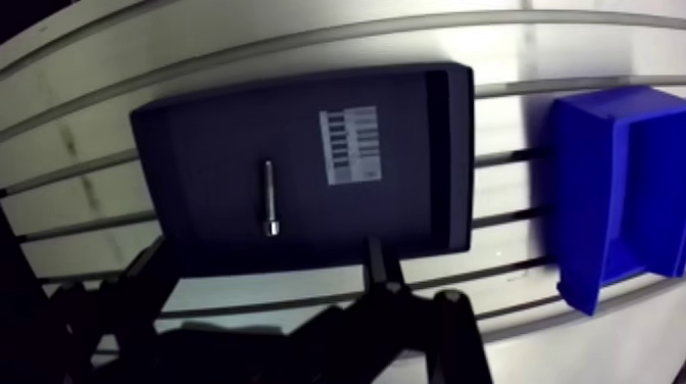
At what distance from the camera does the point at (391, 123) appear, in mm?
244 millimeters

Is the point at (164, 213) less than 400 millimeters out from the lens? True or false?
true

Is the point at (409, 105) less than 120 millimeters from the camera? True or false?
false

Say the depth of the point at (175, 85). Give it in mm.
237 millimeters

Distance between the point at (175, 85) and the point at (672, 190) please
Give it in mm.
374 millimeters

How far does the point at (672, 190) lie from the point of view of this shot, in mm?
221 millimeters

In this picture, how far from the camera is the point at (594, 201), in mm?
214 millimeters

